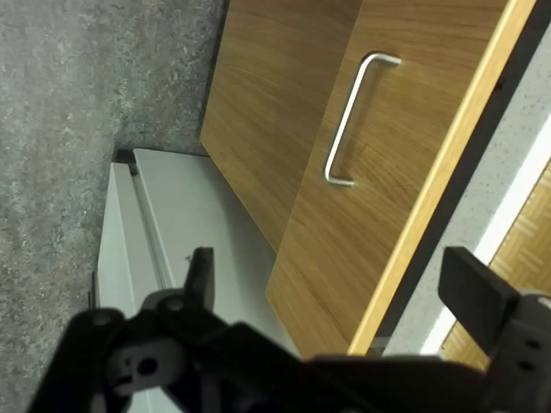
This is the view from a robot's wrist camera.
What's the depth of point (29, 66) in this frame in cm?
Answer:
Close to 88.8 cm.
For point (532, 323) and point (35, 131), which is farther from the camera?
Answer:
Point (35, 131) is deeper.
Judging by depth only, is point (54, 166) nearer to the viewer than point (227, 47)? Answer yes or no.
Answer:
no
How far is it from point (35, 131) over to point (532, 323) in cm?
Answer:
roughly 106.8 cm
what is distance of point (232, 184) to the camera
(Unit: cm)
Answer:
Roughly 75.4 cm from the viewpoint.
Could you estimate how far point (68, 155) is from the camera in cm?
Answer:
That's 99.7 cm.
